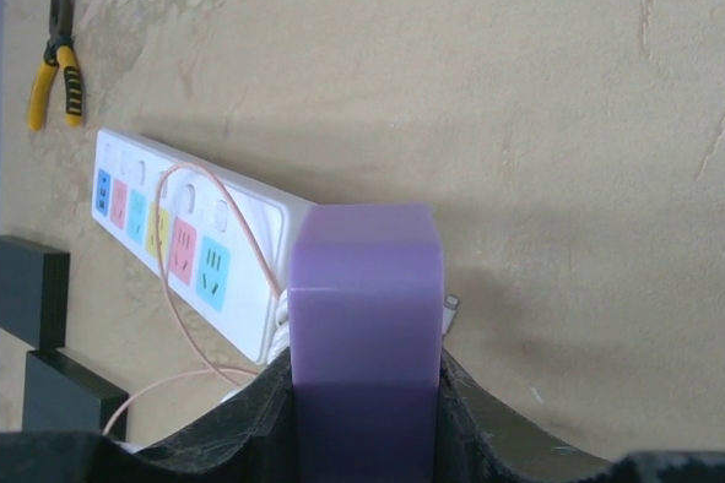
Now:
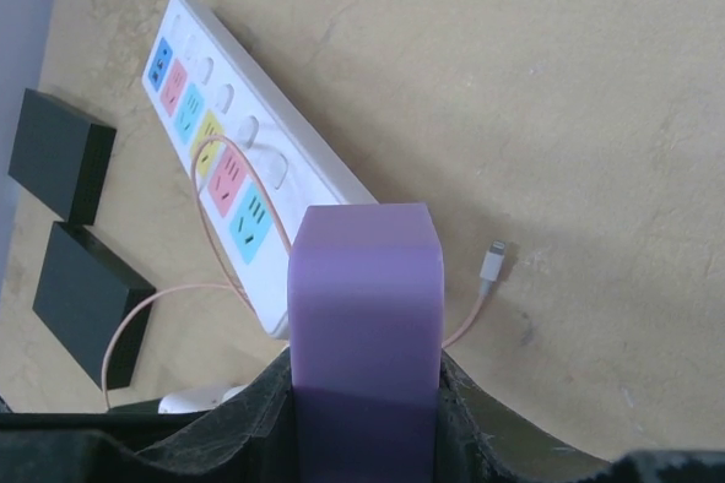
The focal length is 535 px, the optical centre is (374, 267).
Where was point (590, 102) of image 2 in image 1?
[444, 140]
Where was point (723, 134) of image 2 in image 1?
[551, 143]
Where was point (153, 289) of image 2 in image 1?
[126, 395]
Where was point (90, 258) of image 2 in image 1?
[63, 378]
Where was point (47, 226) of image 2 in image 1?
[22, 357]
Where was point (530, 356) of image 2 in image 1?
hidden
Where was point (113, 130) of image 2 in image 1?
[67, 255]
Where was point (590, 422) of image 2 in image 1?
hidden
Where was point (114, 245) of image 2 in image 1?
[86, 361]
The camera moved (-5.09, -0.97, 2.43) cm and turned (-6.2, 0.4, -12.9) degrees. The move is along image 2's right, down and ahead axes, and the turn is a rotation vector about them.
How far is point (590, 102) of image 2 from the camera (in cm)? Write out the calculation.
In image 1: (444, 140)
Lens distortion: small
With the camera's turn undone = (444, 140) rotated by (6.2, -0.4, 12.9) degrees = (476, 97)
Shift in x = 476 - 590 = -114 px
Pixels from centre = 476 - 374 = 102 px
Depth = (focal length * move right - pixels from centre * move ahead) / shift = (535 * (-5.09) - 102 * 2.43) / (-114) = (-2723.15 - 247.86) / (-114) = -2971.01 / (-114) = 26.1 cm
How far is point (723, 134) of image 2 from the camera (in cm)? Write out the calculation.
In image 1: (551, 143)
Lens distortion: small
With the camera's turn undone = (551, 143) rotated by (6.2, -0.4, 12.9) degrees = (582, 125)
Shift in x = 582 - 723 = -141 px
Pixels from centre = 582 - 374 = 208 px
Depth = (focal length * move right - pixels from centre * move ahead) / shift = (535 * (-5.09) - 208 * 2.43) / (-141) = (-2723.15 - 505.44) / (-141) = -3228.59 / (-141) = 22.9 cm
